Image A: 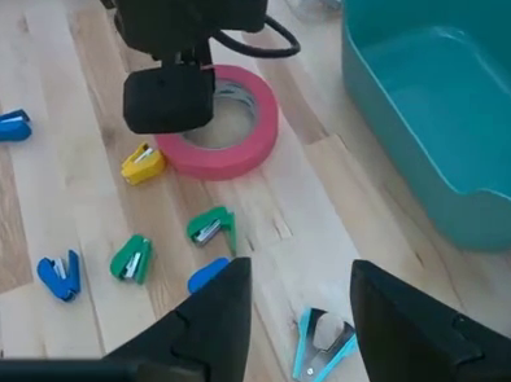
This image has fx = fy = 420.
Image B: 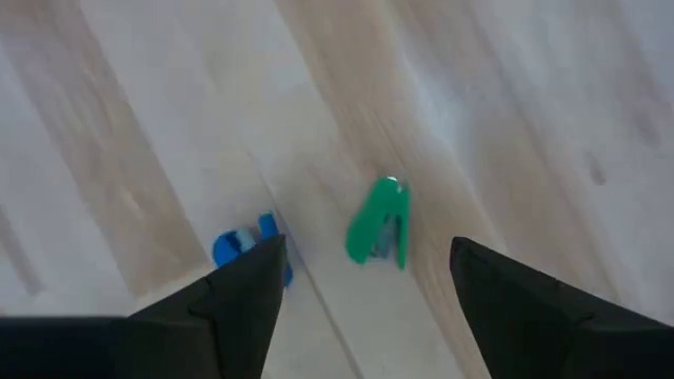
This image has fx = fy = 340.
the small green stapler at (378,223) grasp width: 1.0 inches.
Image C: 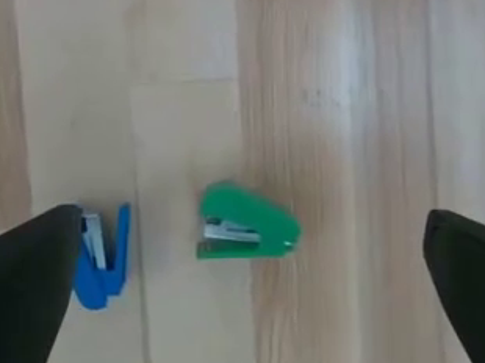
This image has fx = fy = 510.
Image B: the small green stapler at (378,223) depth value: 5.7 inches.
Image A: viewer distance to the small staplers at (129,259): 13.5 inches.
